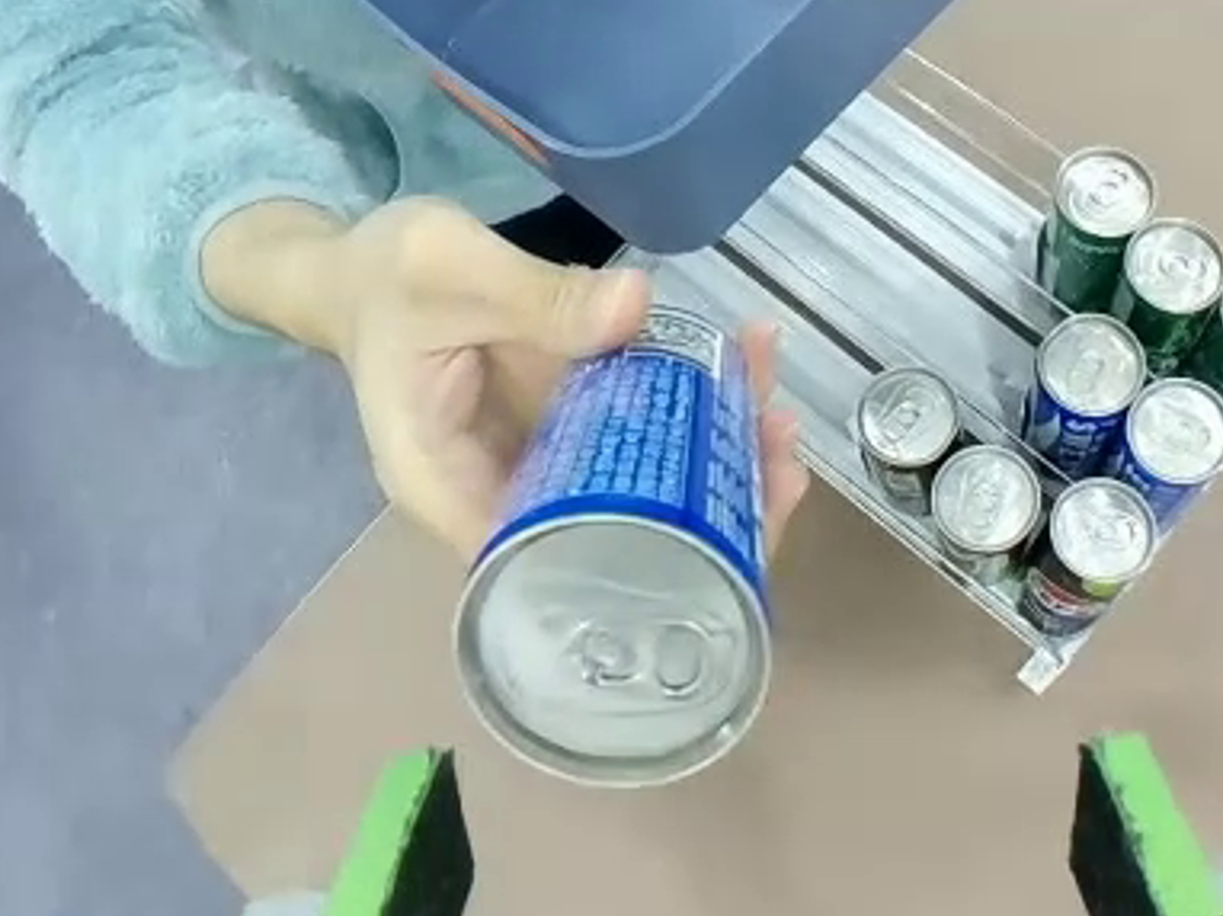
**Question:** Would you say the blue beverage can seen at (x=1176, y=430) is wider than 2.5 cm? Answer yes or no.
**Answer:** yes

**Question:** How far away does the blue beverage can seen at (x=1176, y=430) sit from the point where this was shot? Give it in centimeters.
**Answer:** approx. 52 cm

